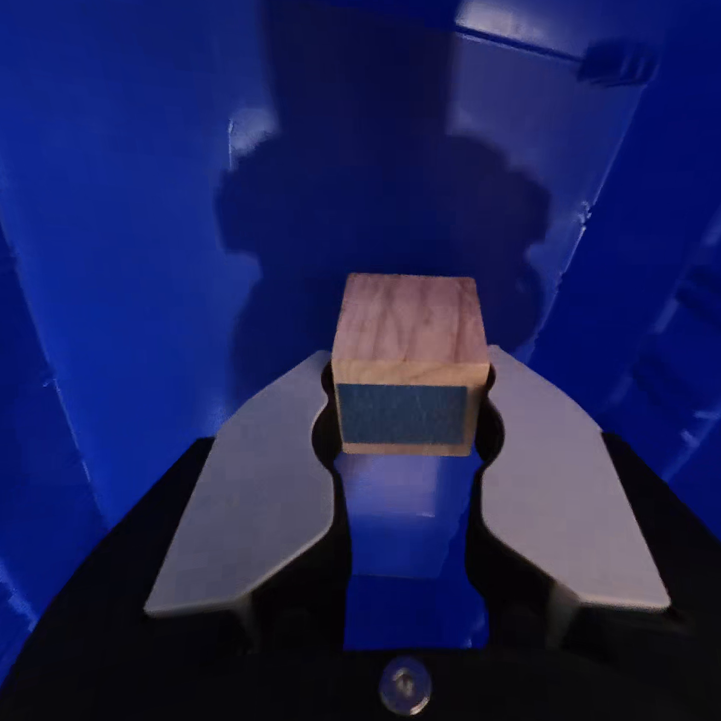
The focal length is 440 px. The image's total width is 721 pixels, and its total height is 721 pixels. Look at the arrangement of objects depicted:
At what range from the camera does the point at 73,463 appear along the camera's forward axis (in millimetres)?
207

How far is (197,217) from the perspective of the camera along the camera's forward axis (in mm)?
149

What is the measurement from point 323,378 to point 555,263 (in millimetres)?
92

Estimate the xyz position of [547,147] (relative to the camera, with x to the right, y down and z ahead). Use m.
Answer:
(0.057, -0.063, 0.128)

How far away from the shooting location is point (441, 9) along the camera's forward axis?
10.2 centimetres

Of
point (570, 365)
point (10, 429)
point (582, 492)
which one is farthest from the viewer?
point (10, 429)

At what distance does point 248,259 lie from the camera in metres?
0.155

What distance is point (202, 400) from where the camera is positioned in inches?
7.54

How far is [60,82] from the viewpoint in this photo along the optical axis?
0.430 feet

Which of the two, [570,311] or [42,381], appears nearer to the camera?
[570,311]

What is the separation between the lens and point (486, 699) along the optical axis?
4.6 centimetres

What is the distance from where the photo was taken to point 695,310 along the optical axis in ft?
0.309

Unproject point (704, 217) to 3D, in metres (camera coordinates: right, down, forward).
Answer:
(0.080, -0.033, 0.094)

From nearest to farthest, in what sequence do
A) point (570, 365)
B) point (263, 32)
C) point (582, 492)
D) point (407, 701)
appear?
point (407, 701) → point (582, 492) → point (263, 32) → point (570, 365)

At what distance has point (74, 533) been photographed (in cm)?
21.6

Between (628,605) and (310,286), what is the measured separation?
130 mm

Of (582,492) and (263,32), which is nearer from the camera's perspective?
(582,492)

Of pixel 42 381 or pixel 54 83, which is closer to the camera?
pixel 54 83

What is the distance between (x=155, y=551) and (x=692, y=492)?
0.359 feet

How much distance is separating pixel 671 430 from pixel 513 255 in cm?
7.6

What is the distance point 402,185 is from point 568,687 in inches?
5.10

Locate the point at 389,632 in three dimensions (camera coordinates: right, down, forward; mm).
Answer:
(18, 152, 240)
